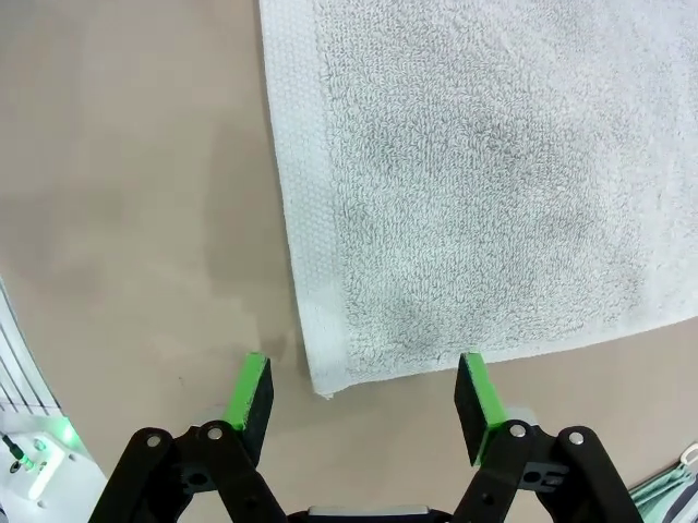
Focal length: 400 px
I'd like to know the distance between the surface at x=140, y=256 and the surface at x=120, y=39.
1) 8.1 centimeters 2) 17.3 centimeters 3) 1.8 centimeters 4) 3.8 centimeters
1)

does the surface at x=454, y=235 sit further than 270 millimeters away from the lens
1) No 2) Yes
1)

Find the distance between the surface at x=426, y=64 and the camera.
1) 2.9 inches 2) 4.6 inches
2)

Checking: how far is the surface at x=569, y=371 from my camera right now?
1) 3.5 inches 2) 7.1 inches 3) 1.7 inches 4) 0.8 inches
2)

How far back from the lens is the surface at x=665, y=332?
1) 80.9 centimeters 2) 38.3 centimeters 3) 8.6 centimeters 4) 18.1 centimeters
4)

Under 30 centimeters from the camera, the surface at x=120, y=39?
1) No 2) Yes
2)

